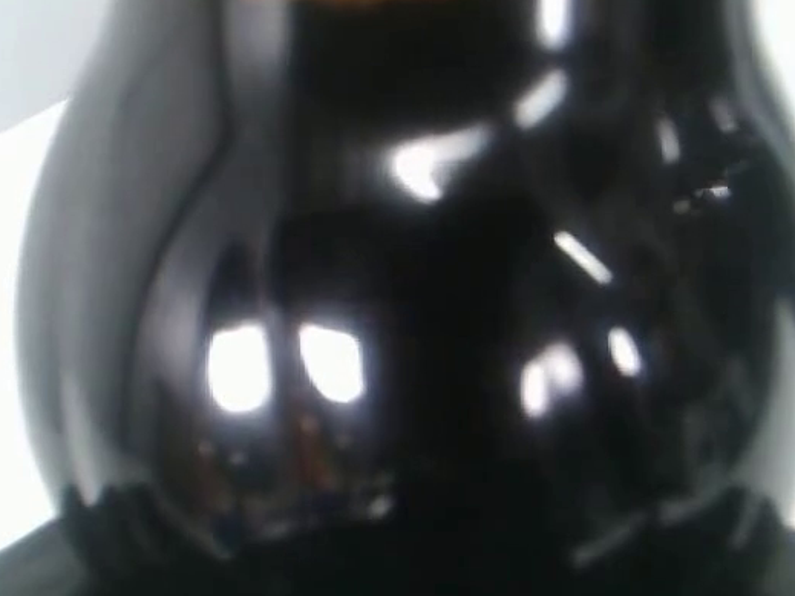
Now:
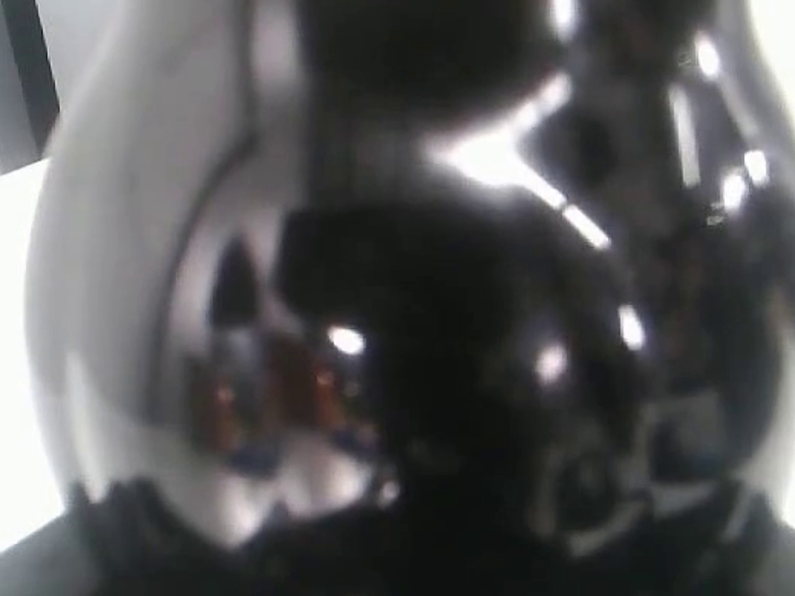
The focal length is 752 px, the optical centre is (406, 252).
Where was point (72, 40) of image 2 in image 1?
out of view
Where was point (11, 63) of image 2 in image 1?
out of view
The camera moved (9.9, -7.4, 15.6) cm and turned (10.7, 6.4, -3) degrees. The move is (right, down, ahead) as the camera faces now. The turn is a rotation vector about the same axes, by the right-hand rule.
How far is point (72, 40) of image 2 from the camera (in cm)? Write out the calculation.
Match in image 1: out of view, so can't triangulate
Estimated depth ~ 92.1 cm
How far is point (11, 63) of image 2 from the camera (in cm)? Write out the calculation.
Match in image 1: out of view, so can't triangulate
Estimated depth ~ 93.7 cm
